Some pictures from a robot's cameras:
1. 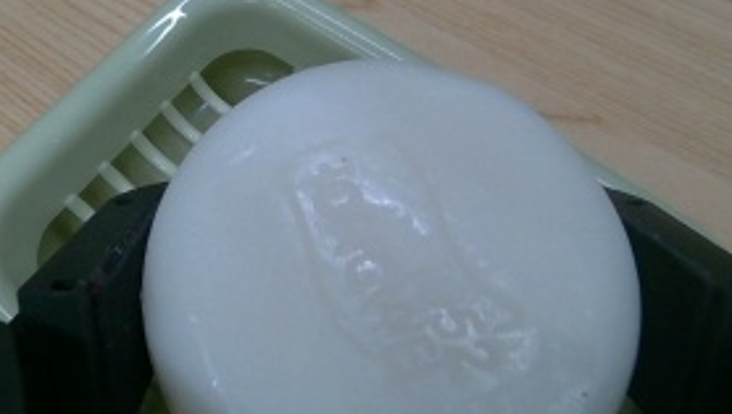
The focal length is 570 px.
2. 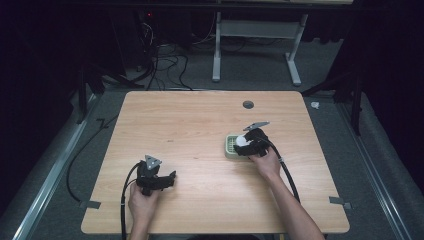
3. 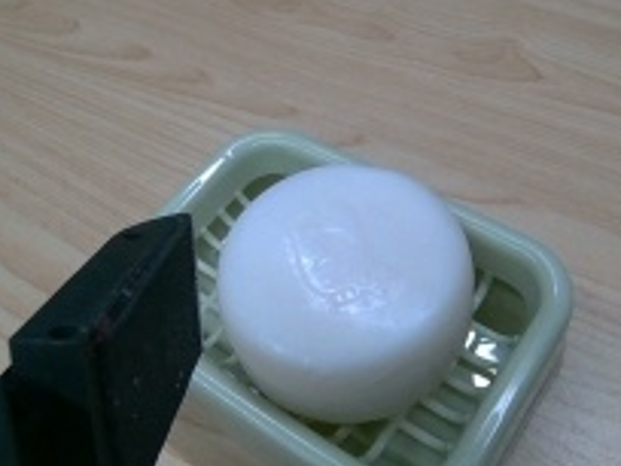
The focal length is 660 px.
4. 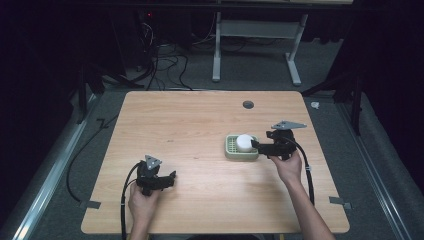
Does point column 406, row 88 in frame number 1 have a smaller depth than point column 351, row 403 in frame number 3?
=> yes
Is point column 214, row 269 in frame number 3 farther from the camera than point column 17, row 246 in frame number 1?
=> yes
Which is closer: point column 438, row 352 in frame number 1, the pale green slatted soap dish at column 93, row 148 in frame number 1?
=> point column 438, row 352 in frame number 1
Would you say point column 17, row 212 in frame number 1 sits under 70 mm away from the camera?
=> no
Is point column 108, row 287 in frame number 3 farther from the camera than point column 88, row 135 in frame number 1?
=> no
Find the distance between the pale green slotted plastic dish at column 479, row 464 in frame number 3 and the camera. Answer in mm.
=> 148 mm
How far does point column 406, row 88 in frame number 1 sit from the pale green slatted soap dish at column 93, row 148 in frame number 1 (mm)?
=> 63 mm
